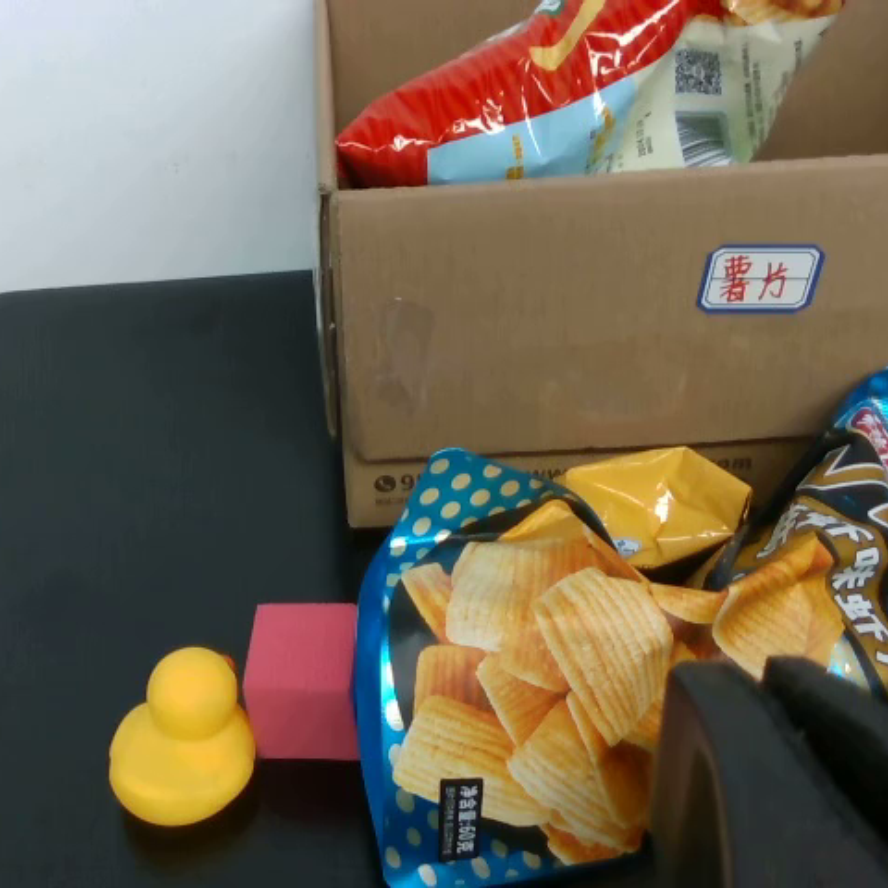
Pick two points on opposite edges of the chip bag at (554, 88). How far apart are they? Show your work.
Real size: about 18.8 cm
Endpoints: (377, 100), (794, 72)
Size in the image = sqrt((794 - 377)^2 + (100 - 72)^2) = 418 px
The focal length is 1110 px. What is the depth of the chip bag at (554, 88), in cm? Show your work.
Depth = focal length * real size / size in the image = 1110 * 18.8 / 418 = 49.9 cm
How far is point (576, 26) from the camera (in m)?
0.468
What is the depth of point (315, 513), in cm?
51.1
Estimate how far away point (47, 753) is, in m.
0.415
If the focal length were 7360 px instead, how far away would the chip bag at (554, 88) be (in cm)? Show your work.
Depth = focal length * real size / size in the image = 7360 * 18.8 / 418 = 331.0 cm
